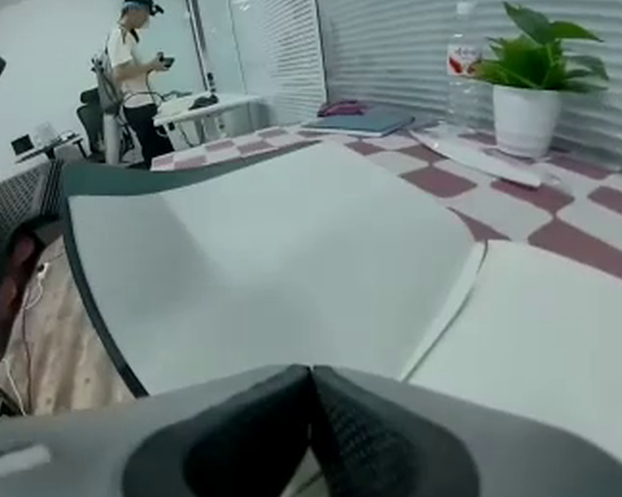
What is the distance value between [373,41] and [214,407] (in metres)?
0.859

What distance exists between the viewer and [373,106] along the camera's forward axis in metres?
0.720

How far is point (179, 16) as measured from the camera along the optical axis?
260.5 centimetres

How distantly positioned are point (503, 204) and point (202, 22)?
320.2 centimetres

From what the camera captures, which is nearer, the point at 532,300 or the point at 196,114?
the point at 532,300

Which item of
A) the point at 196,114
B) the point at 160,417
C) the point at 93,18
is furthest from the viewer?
the point at 93,18

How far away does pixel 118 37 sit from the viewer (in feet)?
4.782

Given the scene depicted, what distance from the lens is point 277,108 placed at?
1426 millimetres

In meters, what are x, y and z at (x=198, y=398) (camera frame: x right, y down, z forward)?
(-0.034, 0.046, 0.080)

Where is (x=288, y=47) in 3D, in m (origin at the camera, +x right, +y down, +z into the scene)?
(-0.093, -0.846, 1.050)

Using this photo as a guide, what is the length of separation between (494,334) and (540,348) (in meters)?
0.025

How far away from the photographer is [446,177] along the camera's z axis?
32.0cm

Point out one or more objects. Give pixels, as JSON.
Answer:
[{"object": "notebook", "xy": [367, 271]}]

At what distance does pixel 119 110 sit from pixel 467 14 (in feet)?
7.154

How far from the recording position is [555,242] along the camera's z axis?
195 millimetres

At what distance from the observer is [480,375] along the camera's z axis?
4.66 inches

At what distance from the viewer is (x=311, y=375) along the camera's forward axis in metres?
0.104

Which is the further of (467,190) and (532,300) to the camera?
(467,190)
